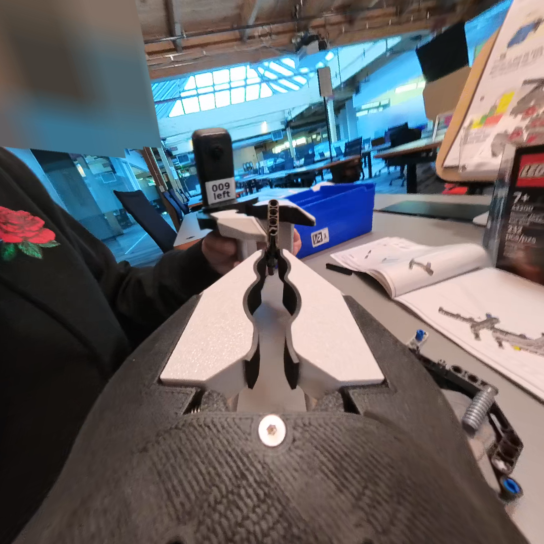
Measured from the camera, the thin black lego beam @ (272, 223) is 14 centimetres away.
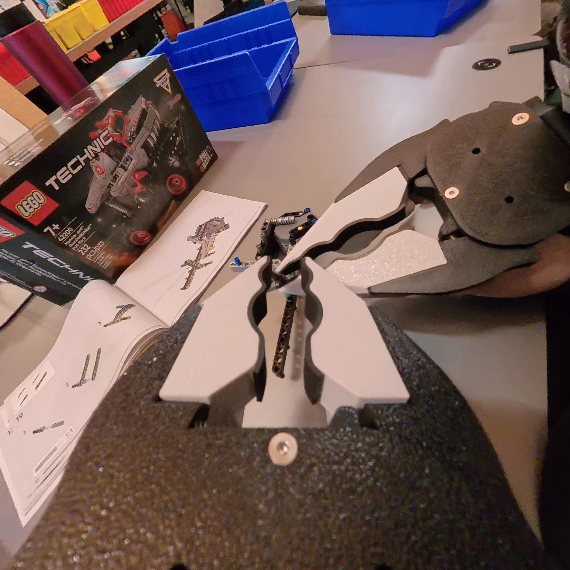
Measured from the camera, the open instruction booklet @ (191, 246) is 32 centimetres away.
